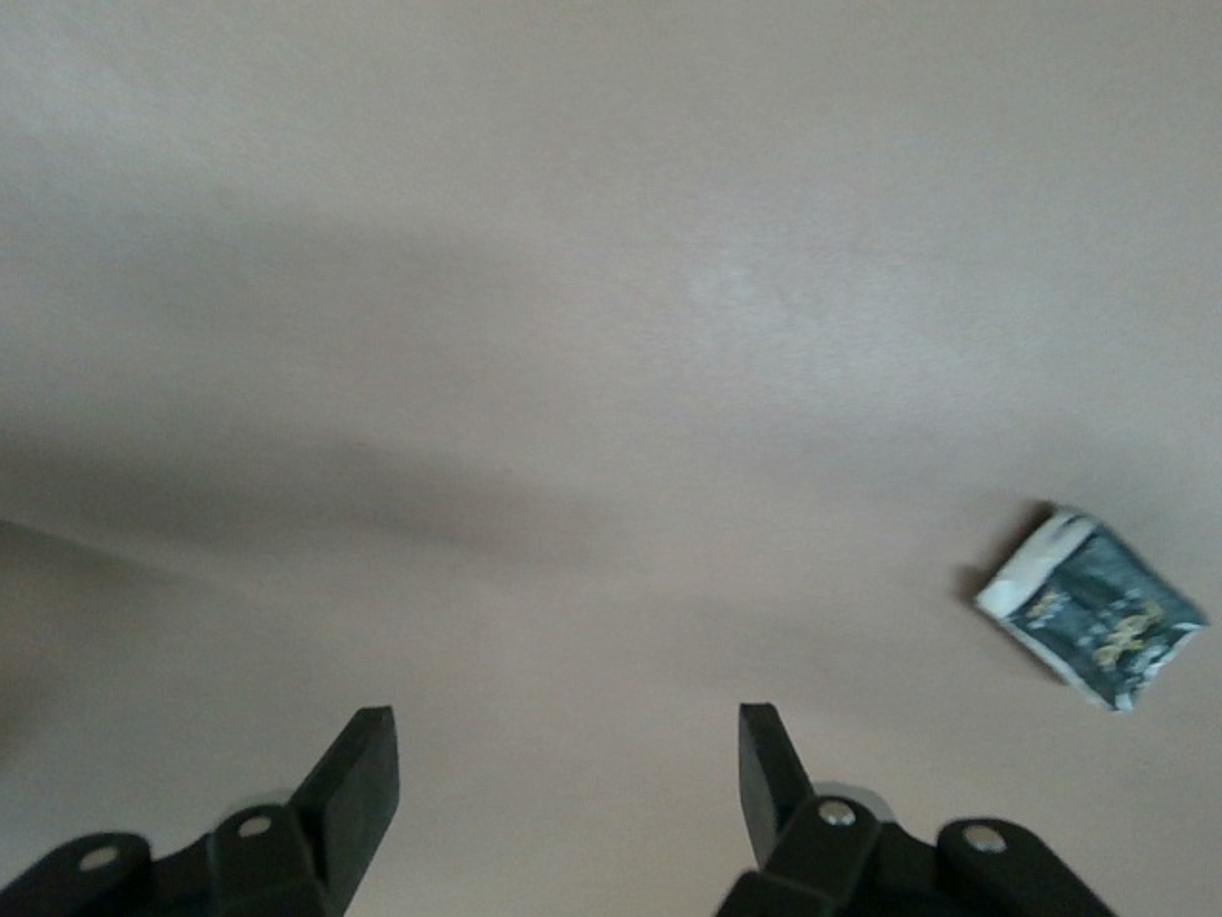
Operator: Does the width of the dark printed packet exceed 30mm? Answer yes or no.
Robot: Yes.
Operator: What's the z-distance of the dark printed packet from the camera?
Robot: 282mm.
